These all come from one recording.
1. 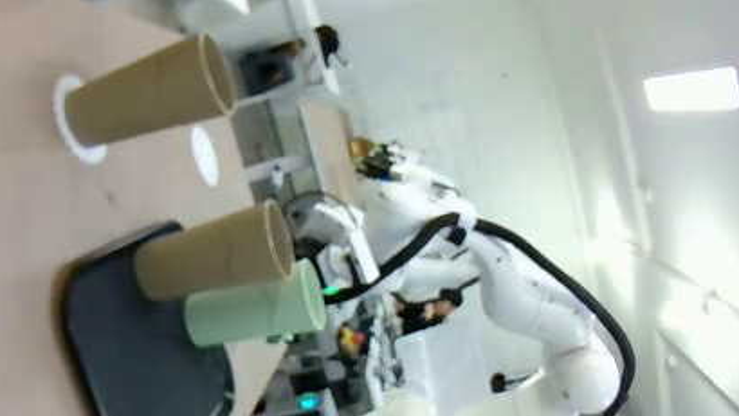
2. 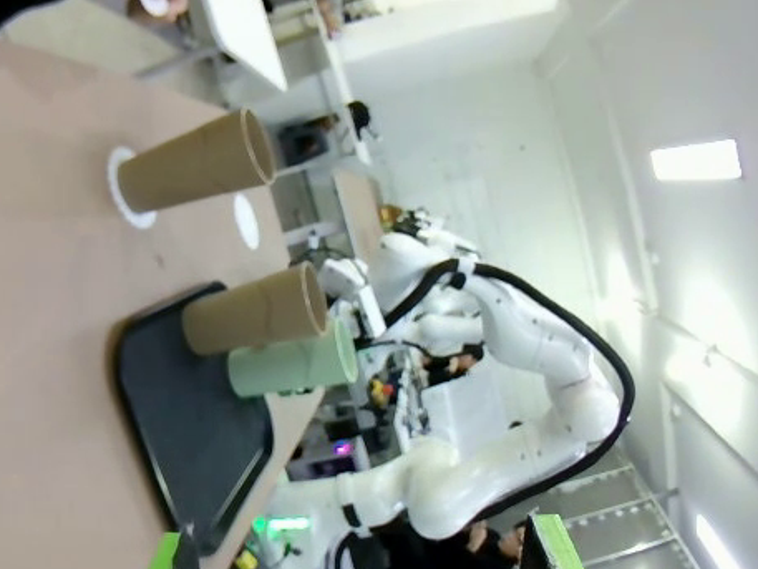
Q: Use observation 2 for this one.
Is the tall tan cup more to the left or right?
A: left
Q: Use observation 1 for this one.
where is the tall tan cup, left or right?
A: left
